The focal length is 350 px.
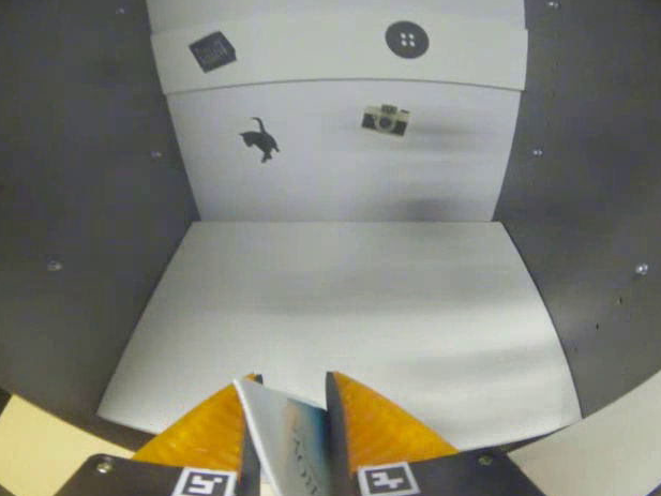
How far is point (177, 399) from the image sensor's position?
20.6 centimetres

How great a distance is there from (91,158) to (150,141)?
0.09 meters

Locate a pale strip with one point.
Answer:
(41, 459)

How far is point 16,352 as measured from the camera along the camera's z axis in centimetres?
12.8

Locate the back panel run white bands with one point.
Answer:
[341,46]

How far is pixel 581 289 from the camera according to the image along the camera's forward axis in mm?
217

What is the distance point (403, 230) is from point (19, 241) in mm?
326

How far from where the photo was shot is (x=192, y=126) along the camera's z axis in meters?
0.32

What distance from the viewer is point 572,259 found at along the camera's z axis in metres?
0.23

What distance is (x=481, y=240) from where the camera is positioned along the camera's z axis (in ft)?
1.10

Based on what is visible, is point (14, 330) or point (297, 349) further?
point (297, 349)

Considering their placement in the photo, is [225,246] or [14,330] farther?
[225,246]

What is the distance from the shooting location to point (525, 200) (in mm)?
302

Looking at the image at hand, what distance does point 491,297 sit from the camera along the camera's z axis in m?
0.28

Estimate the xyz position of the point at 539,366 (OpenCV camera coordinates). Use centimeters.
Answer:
(16.2, 10.3, 22.0)

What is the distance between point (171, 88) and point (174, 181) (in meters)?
0.11

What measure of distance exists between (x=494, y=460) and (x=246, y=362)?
0.20 metres

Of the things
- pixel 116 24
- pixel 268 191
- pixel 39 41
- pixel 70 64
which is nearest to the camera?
pixel 39 41

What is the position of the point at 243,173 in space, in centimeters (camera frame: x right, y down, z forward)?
(-9.1, -9.1, 35.5)
